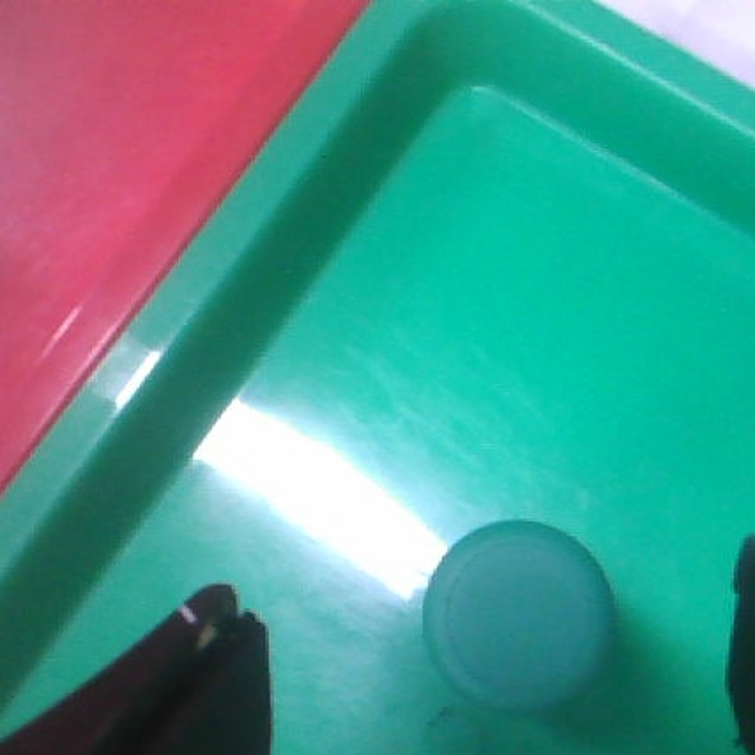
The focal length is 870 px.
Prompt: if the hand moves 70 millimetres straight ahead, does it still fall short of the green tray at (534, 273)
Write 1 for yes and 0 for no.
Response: 1

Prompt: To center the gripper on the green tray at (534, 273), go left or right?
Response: Right

